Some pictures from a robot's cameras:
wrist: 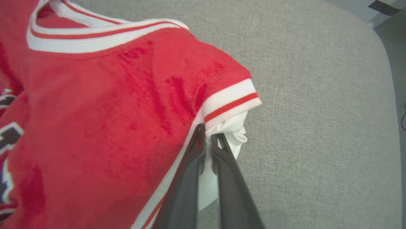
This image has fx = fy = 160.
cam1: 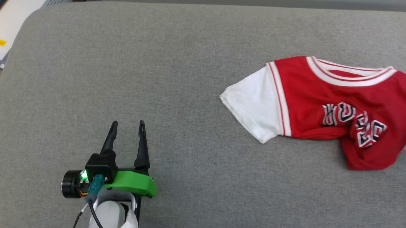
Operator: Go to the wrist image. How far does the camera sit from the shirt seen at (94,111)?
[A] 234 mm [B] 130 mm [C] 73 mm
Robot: B
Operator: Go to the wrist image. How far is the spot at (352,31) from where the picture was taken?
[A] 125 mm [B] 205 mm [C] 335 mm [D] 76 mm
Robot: B
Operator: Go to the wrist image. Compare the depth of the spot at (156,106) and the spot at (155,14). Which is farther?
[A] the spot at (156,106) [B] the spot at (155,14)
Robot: B
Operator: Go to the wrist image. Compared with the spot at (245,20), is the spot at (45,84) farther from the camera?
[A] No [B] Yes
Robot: A
